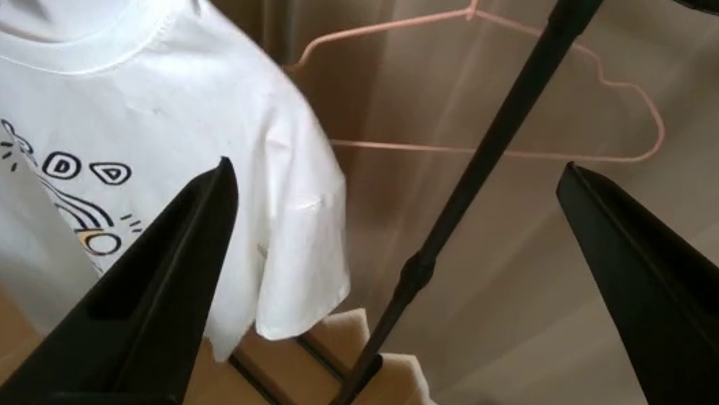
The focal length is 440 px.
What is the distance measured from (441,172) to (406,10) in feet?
0.87

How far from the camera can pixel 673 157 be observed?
47.3 cm

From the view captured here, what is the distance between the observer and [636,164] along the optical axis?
511 millimetres

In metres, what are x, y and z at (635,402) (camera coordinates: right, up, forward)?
(0.445, -0.323, 0.701)

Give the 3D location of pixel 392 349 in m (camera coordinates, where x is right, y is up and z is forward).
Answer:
(0.096, -0.420, 1.264)

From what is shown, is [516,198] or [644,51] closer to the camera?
[644,51]

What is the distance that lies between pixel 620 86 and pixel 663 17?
0.09 metres

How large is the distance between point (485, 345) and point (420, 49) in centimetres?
62.7

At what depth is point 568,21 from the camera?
25.4cm

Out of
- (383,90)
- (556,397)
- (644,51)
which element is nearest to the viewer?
(644,51)

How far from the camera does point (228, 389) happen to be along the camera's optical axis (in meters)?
1.17

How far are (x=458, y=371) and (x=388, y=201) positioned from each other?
49.1cm

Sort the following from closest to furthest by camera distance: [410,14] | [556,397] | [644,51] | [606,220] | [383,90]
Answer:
[606,220], [644,51], [410,14], [383,90], [556,397]

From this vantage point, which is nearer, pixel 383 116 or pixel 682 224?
pixel 682 224

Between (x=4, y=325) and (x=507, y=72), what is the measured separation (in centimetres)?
136.6

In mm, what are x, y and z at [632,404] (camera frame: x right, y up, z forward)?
(447, -330, 712)

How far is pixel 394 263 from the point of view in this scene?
3.338ft

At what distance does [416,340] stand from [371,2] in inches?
33.72

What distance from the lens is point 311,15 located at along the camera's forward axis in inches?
27.46

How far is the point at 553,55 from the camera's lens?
27.3 cm

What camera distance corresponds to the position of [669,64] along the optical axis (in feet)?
1.45

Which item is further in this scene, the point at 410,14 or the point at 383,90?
the point at 383,90

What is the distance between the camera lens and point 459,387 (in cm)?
109.8
